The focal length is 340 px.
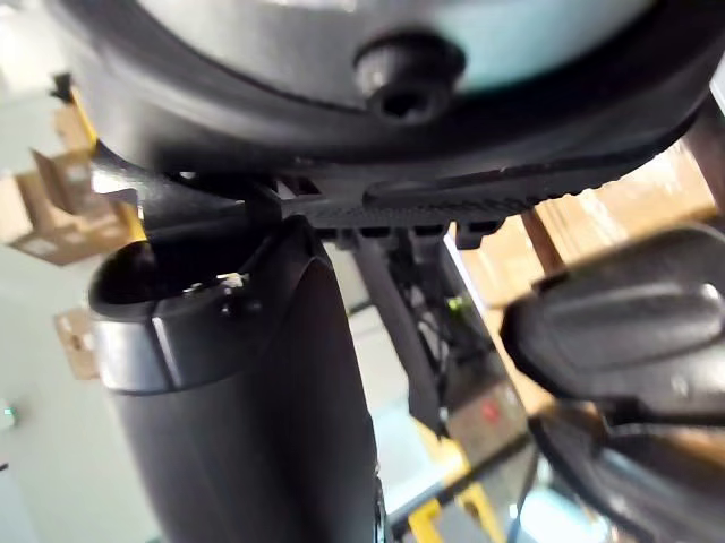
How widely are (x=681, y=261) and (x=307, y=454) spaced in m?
0.32

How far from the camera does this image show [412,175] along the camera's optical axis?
6.1 centimetres

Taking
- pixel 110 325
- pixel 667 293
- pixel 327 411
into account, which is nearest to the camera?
pixel 110 325

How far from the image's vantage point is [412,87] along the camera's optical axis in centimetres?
4.4

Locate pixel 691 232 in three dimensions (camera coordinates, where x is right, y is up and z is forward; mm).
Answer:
(229, 31, 239)

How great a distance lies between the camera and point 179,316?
0.155 feet

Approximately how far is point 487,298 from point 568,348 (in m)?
0.15

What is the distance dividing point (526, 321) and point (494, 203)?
0.42 metres

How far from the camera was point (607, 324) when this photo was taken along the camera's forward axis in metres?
0.35

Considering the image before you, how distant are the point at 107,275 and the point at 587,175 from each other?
0.09 metres

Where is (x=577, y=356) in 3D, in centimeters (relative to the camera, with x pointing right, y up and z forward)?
(24.1, -9.4, 39.5)

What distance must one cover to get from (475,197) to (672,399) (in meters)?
0.37

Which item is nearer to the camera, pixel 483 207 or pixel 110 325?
pixel 110 325

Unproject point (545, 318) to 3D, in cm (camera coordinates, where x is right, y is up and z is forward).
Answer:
(21.9, -5.3, 42.2)

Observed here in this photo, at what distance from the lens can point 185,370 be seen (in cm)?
4.9

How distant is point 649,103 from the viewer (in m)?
0.05

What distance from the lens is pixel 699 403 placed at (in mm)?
286

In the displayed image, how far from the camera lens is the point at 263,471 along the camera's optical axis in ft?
0.18

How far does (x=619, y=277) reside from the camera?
0.31 metres

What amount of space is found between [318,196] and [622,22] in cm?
5.7

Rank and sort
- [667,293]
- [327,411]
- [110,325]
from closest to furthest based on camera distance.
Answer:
[110,325] → [327,411] → [667,293]

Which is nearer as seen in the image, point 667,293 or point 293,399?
point 293,399
